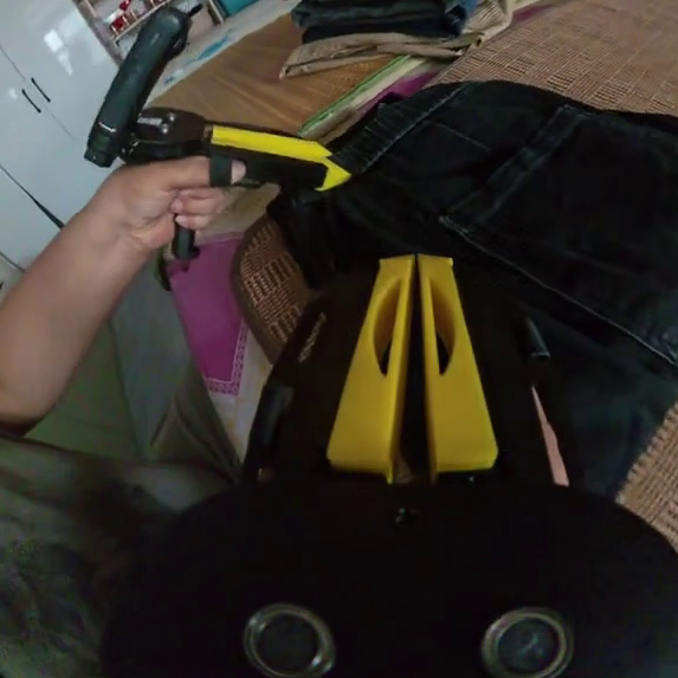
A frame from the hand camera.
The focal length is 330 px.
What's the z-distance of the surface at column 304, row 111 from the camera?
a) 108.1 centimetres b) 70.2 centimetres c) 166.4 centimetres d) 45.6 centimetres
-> d)
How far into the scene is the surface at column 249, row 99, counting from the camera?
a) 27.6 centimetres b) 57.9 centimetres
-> b)
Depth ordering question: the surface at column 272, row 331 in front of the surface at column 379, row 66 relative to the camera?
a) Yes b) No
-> a)
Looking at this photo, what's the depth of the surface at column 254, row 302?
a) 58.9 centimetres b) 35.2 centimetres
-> b)
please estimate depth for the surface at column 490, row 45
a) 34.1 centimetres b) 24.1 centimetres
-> a)
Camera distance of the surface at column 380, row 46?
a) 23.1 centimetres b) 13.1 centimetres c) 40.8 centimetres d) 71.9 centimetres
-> c)
